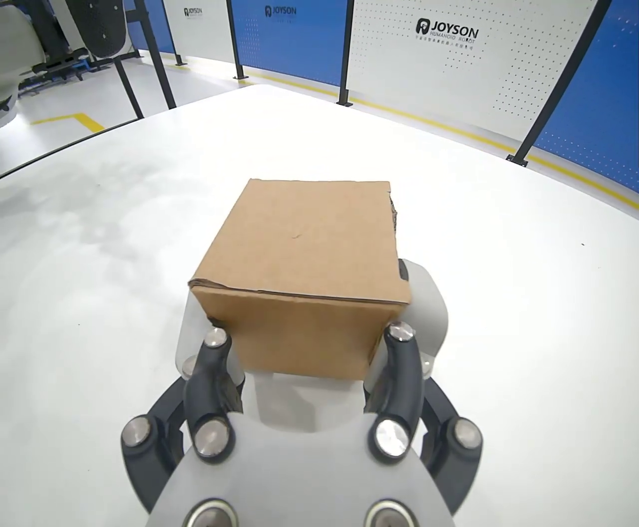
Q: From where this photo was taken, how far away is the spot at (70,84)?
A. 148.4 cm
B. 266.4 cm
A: B.
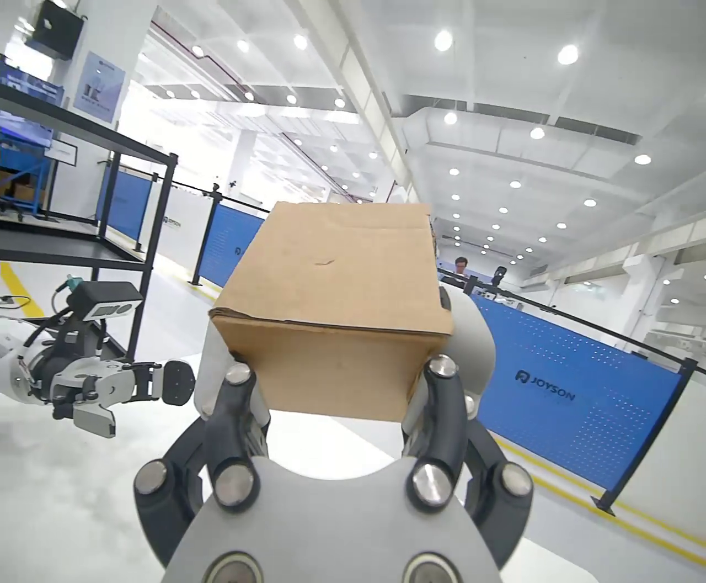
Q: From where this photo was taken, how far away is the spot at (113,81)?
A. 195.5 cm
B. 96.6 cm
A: A.
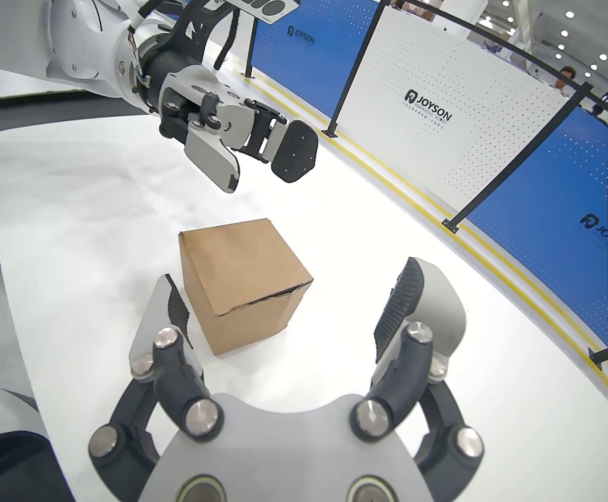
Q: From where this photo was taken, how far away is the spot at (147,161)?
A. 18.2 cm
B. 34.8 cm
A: B.
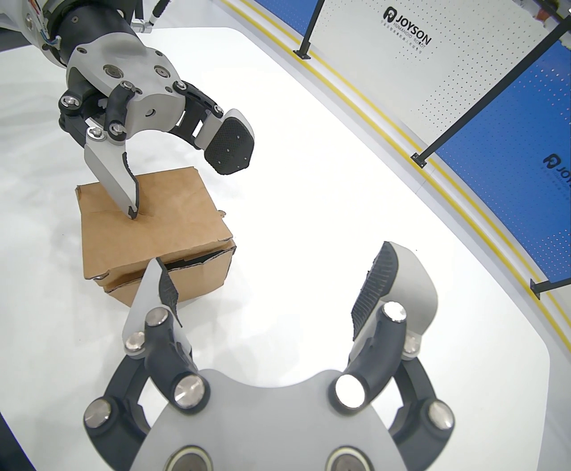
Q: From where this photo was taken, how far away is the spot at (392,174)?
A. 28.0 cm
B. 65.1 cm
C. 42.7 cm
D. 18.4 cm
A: C.
